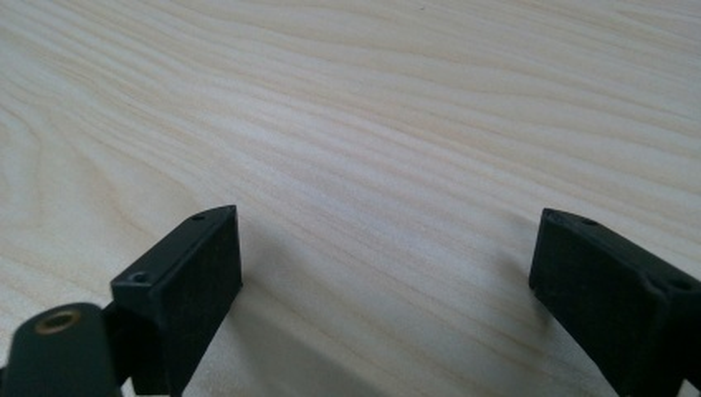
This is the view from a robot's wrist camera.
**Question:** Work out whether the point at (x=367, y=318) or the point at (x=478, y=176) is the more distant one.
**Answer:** My answer is the point at (x=478, y=176).

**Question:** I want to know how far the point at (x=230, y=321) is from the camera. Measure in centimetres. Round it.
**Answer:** Around 9 centimeters.

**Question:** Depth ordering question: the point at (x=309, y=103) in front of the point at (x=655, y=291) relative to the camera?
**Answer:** No

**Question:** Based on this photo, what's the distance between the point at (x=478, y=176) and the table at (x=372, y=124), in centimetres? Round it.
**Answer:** Roughly 4 centimeters in a straight line.

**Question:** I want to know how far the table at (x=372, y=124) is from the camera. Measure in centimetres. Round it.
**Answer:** I'd estimate 13 centimeters.

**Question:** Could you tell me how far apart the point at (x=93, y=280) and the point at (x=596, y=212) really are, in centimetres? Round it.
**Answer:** My estimate is 15 centimeters.

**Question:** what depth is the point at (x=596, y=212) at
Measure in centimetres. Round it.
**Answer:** It's about 11 centimeters away.

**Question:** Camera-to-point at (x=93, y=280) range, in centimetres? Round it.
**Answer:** Approximately 10 centimeters.

